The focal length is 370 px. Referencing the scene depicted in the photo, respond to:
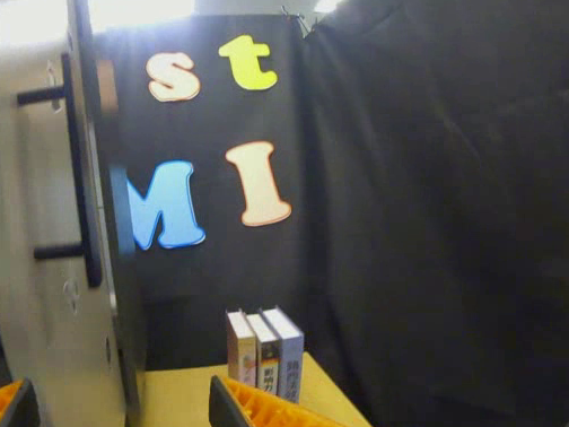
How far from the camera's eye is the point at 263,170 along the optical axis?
1206mm

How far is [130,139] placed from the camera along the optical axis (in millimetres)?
1095

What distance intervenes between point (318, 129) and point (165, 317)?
0.88m

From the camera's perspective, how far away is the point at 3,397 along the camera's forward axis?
0.09m

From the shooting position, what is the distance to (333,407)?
0.61 m

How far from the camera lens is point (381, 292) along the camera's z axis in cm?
104.8

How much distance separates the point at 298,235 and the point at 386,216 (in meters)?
0.31

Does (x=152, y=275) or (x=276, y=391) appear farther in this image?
(x=152, y=275)

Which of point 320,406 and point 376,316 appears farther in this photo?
point 376,316

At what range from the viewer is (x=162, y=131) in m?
1.13

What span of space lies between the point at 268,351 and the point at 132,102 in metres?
1.00

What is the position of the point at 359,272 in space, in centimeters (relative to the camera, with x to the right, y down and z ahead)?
(24.3, 20.0, 113.0)

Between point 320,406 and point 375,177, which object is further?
point 375,177

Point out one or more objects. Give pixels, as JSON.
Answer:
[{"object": "cabinet door", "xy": [45, 259]}]

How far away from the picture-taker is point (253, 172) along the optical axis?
3.925 ft

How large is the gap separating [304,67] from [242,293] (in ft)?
3.14

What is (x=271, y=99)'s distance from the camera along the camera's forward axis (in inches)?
49.62

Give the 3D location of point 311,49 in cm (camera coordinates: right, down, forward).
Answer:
(16.1, -70.9, 131.9)
